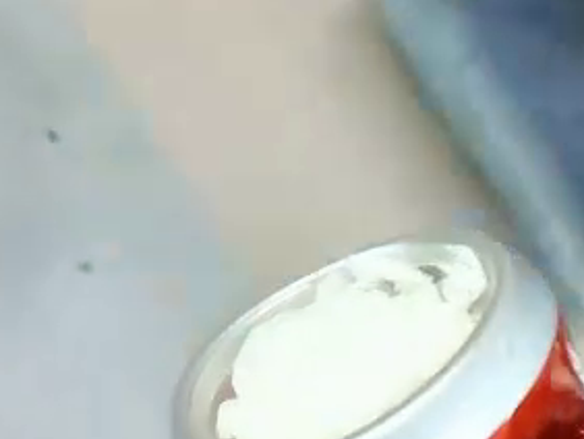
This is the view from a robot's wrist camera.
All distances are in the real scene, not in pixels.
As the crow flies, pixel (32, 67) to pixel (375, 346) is 132.2 centimeters.
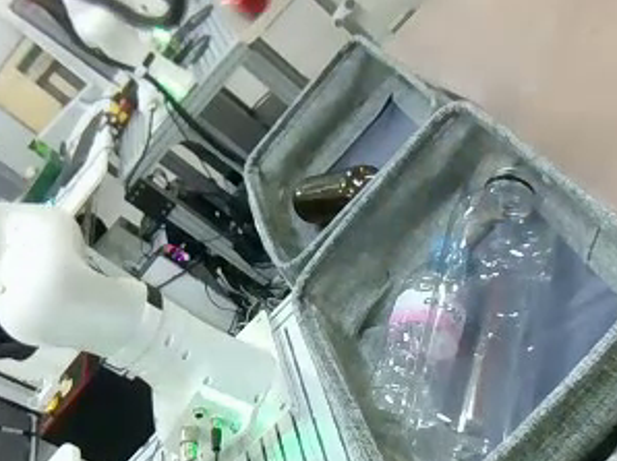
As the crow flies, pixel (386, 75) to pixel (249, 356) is 41.5 centimeters.
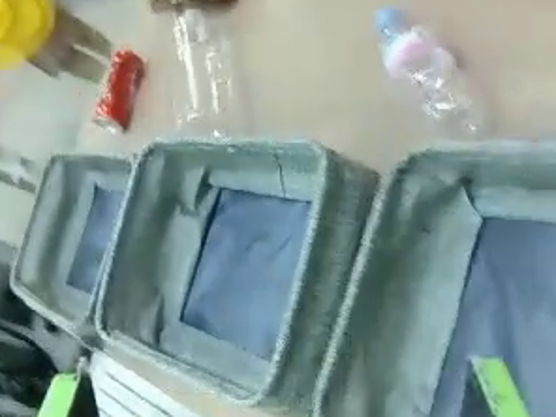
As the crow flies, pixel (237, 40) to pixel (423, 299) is 49.1 centimeters.
